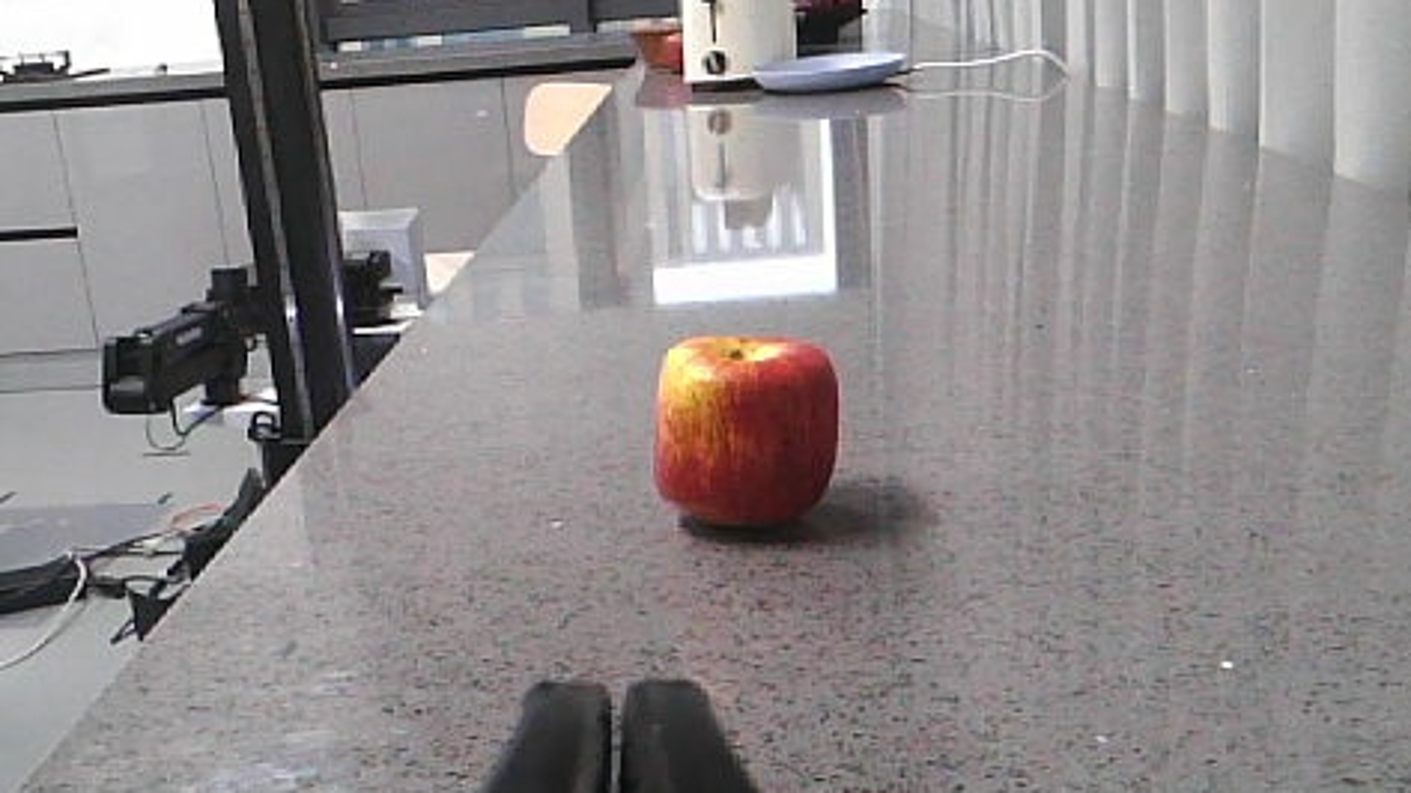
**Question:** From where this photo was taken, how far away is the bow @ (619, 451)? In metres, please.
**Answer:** There isn't a bow in this view.

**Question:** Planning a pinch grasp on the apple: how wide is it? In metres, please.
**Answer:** The apple: about 0.064 m.

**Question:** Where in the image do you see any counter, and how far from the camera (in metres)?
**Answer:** (1158, 740), 0.374 m

